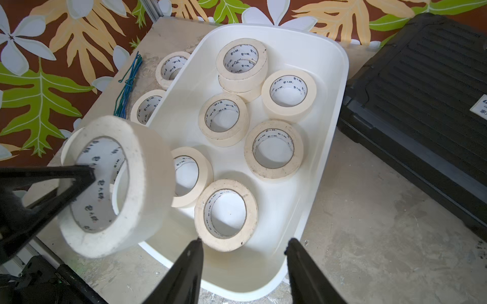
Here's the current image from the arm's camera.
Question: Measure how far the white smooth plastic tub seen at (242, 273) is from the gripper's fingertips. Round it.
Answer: 21 cm.

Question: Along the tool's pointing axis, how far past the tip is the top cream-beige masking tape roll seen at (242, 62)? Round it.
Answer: 42 cm.

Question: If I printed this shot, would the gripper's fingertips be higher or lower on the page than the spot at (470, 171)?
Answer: Lower.

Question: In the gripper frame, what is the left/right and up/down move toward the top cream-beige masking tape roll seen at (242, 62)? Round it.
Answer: Left 0 cm / up 8 cm.

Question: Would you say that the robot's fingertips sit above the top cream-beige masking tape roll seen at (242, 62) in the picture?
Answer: No.

